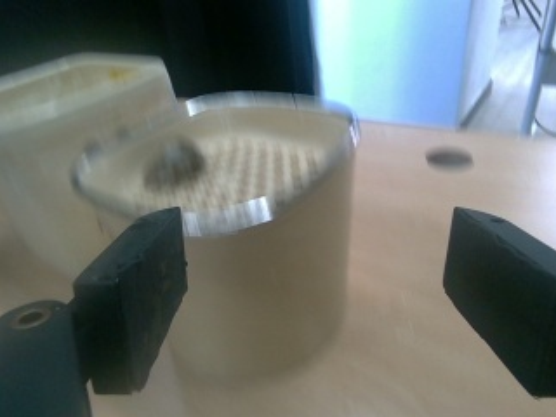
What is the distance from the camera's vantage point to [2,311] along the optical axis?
0.304 metres

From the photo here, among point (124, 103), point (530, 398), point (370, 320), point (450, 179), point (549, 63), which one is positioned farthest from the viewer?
point (549, 63)

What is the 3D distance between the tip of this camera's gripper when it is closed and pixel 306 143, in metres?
0.146

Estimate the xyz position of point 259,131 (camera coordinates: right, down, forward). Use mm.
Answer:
(-13, -56, 271)

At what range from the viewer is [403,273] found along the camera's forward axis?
0.923 feet

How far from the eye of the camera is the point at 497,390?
20.3cm

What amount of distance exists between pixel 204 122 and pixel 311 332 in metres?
0.164

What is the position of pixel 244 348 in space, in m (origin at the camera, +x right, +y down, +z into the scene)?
(-0.019, 0.079, 0.214)

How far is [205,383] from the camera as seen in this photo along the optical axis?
0.231 m

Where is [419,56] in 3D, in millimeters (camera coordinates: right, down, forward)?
(668, -718, 1766)

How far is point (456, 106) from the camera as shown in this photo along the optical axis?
1805 millimetres

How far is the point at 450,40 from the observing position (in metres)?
1.679

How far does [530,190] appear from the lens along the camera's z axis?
1.130ft

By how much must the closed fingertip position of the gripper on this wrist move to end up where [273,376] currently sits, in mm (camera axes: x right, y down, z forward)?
(-13, 95, 116)

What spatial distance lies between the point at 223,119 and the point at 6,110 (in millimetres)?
243

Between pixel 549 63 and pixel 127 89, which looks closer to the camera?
pixel 127 89

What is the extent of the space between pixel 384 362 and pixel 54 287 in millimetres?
272

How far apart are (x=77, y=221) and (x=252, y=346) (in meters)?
0.188

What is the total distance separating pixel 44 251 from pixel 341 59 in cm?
190.4

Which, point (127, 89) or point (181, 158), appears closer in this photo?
point (181, 158)

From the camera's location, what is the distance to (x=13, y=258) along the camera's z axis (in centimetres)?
36.7

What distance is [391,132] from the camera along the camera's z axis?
0.491m

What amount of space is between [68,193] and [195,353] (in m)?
0.165

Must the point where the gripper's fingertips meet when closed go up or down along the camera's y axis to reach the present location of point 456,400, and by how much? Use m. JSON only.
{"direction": "down", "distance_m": 0.097}

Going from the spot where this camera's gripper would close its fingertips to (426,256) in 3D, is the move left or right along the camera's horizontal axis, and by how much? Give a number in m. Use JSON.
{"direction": "right", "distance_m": 0.106}

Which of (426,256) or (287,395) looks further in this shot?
(426,256)

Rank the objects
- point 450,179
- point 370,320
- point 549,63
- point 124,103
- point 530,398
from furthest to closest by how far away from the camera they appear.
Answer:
point 549,63 > point 450,179 > point 124,103 > point 370,320 > point 530,398
